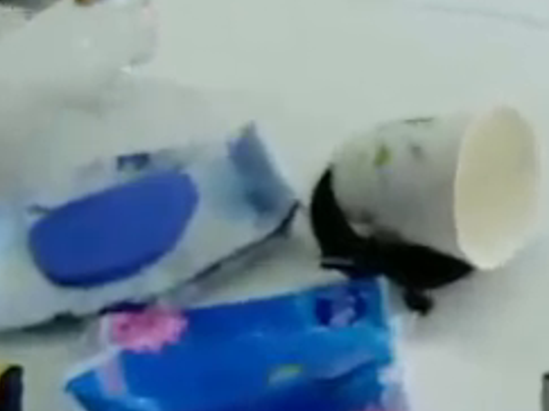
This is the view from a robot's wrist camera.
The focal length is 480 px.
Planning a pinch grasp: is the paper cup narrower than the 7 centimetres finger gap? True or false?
true

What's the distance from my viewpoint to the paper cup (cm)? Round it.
about 17 centimetres

